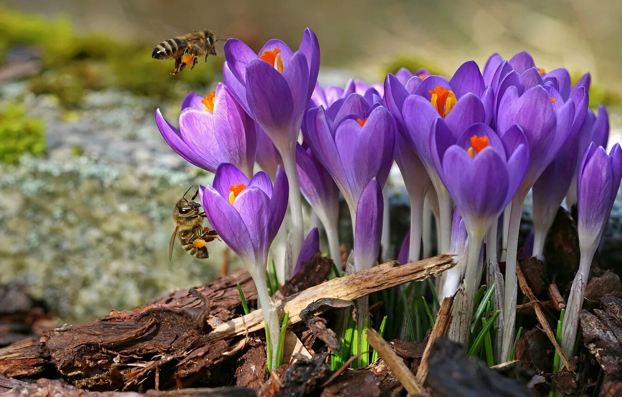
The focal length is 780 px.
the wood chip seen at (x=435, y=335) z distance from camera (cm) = 20.0
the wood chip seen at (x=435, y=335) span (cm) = 2.3
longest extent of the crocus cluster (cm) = 11.8
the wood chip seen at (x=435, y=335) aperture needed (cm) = 0.4
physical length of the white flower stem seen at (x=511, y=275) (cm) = 4.5
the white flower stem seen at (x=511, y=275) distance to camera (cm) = 20.6
